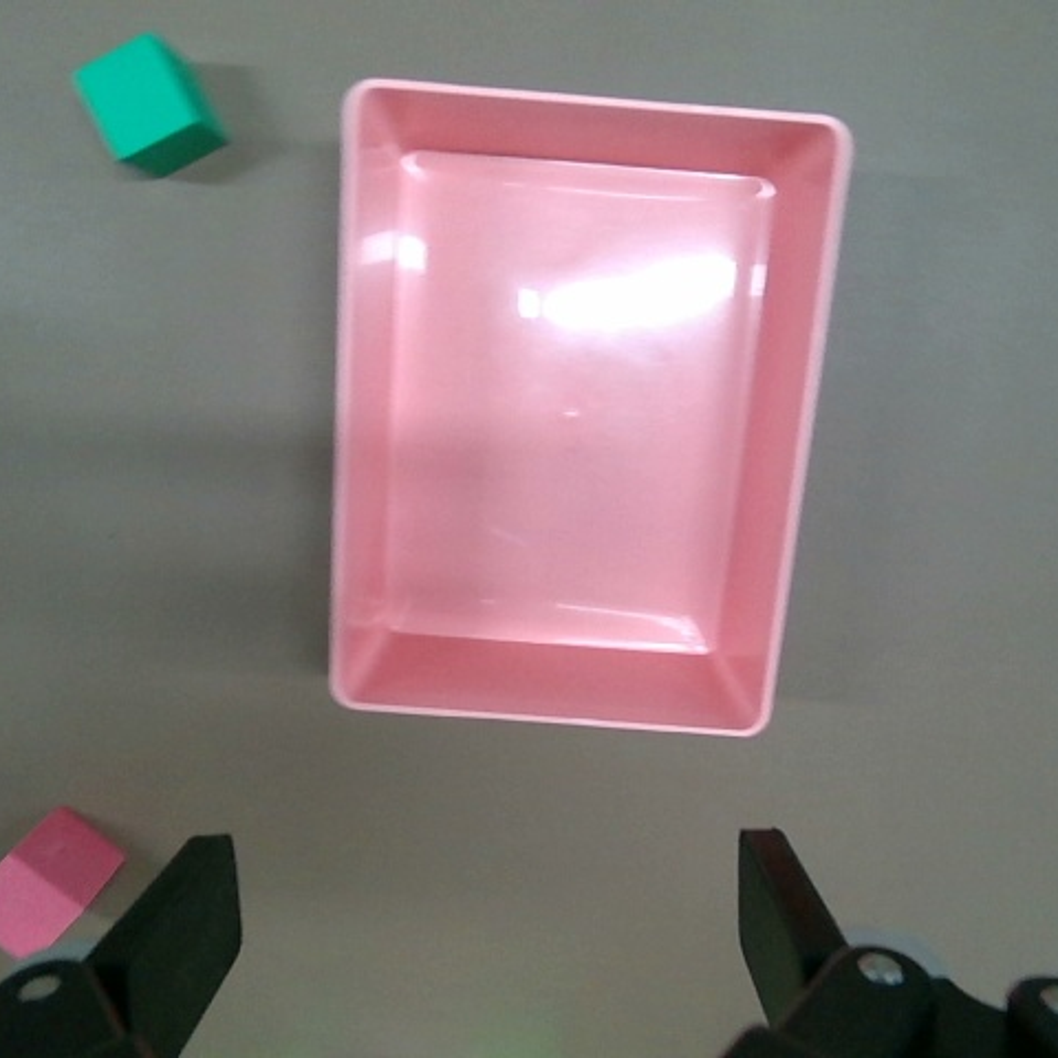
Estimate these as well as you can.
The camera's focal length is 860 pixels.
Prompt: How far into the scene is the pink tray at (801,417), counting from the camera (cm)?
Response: 43.9 cm.

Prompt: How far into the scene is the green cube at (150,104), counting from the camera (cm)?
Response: 44.3 cm.

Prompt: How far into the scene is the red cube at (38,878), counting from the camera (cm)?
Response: 54.2 cm.

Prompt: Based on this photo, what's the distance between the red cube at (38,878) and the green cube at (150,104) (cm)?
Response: 47.2 cm.

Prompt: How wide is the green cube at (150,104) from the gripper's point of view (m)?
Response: 0.059 m.

